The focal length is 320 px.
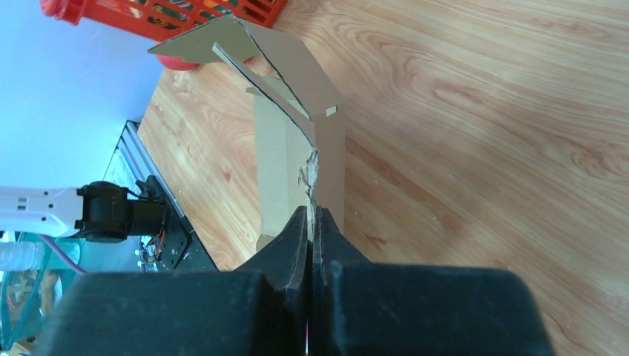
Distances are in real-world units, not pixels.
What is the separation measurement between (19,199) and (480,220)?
52.4cm

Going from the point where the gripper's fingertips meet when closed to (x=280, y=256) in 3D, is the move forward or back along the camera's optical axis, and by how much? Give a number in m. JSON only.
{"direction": "back", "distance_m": 0.062}

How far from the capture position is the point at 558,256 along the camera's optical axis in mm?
232

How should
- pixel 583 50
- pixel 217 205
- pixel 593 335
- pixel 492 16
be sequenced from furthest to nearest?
pixel 217 205 > pixel 492 16 > pixel 583 50 > pixel 593 335

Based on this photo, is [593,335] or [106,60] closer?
[593,335]

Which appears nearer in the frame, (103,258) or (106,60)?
(106,60)

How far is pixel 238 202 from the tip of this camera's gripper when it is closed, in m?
0.331

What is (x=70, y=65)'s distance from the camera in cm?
62.4

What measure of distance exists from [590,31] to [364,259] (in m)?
0.280

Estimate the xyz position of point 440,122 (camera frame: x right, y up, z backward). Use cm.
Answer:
(12.1, 5.0, -29.8)

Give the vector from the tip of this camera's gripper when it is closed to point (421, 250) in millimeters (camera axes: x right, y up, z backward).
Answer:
(108, -51, -145)

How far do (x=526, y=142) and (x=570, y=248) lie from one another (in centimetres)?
8.5

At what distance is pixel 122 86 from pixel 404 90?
2.125 feet

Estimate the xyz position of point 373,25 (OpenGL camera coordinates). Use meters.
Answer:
(0.070, 0.170, -0.358)

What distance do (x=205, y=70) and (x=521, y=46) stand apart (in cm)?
48.0

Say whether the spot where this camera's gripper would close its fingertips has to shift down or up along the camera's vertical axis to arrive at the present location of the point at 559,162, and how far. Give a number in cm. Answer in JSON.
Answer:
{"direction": "up", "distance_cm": 2.9}

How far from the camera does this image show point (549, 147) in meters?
0.243

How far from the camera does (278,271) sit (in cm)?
7.6

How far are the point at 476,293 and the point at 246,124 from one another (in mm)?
466

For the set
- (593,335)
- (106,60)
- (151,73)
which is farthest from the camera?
(151,73)

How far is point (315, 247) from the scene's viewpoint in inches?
3.68

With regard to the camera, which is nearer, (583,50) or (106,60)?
(583,50)

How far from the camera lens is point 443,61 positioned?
30.3 cm

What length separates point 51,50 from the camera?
23.37 inches

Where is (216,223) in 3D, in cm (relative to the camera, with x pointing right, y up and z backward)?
(-14.7, -7.3, -49.1)

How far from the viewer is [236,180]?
474 mm

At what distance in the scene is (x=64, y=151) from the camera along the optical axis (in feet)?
2.322
